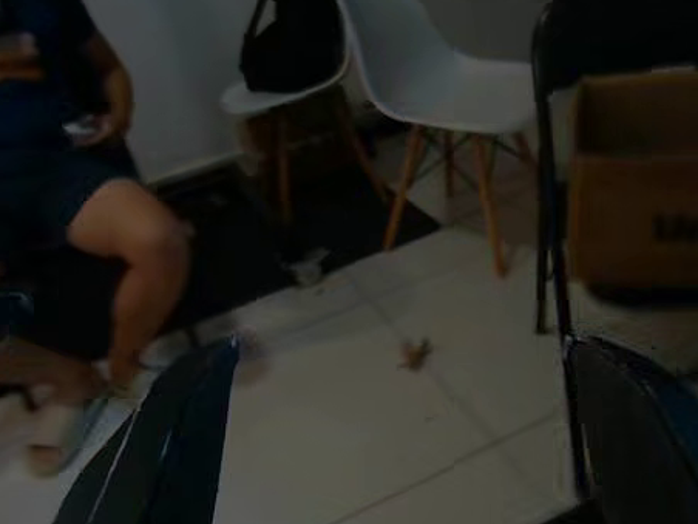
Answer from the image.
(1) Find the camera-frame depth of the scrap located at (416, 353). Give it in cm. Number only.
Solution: 128.4
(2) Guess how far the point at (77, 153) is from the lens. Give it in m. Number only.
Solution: 1.239
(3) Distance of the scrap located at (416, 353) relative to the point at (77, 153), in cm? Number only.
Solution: 78.3
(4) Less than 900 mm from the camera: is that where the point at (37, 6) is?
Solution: nope
